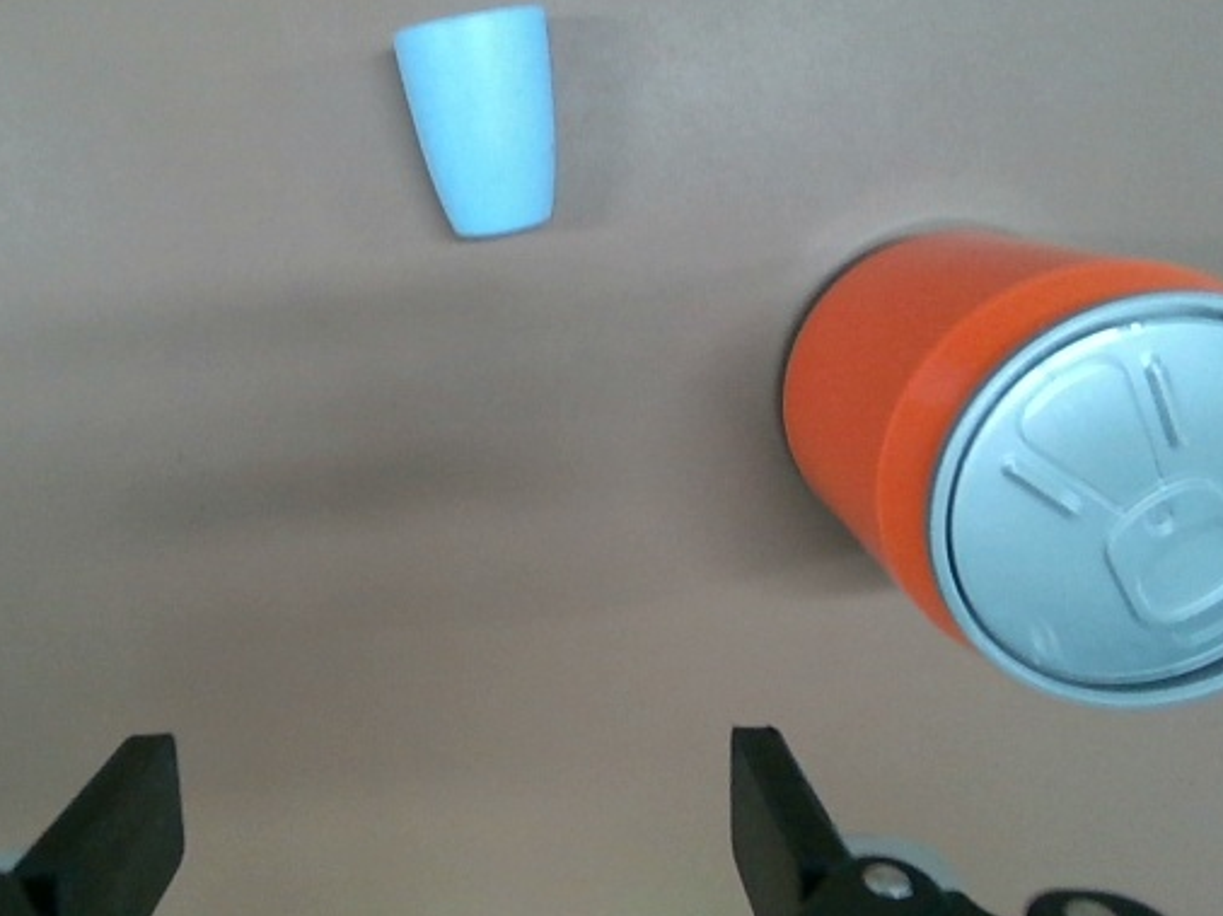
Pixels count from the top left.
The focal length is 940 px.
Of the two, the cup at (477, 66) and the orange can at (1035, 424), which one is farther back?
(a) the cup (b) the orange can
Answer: a
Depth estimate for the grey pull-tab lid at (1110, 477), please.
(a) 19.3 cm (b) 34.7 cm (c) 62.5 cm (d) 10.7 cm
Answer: b
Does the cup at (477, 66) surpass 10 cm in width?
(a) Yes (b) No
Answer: b
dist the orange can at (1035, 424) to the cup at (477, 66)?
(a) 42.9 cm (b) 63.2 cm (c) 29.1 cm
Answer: c
